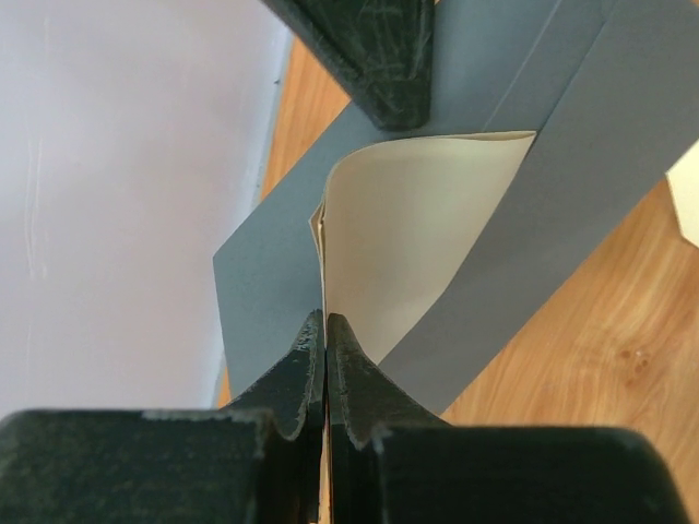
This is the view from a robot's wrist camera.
I'd like to know which is nearer the camera: the cream letter at pixel (x=406, y=230) or the point at (x=494, y=390).
cream letter at pixel (x=406, y=230)
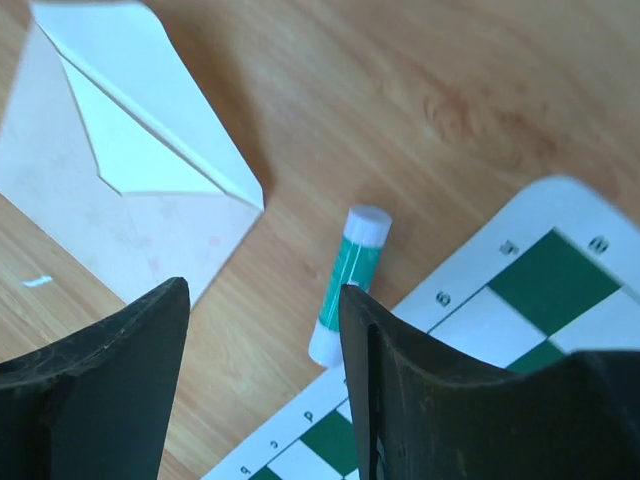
I'd like to know which is nearer the camera: the point at (x=157, y=52) or the point at (x=301, y=224).
point at (x=157, y=52)
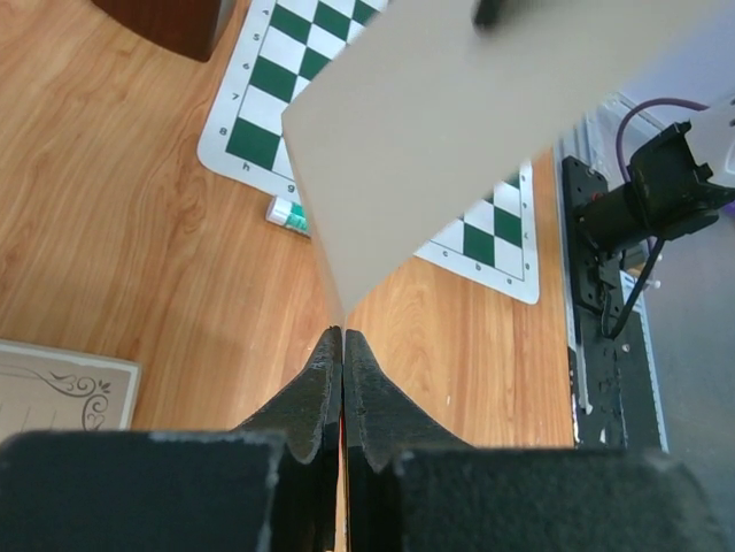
I'd like to know which is nearer the camera: the point at (x=593, y=50) or the point at (x=316, y=45).
point at (x=593, y=50)
